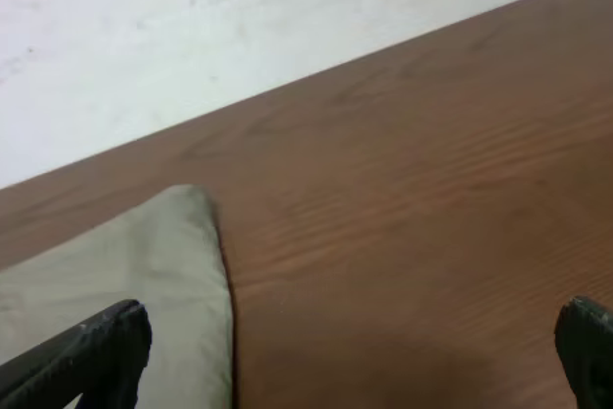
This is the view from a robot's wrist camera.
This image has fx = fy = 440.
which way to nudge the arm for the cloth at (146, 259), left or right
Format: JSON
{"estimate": "left"}

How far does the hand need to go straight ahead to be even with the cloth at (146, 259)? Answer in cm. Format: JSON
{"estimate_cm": 19.9}

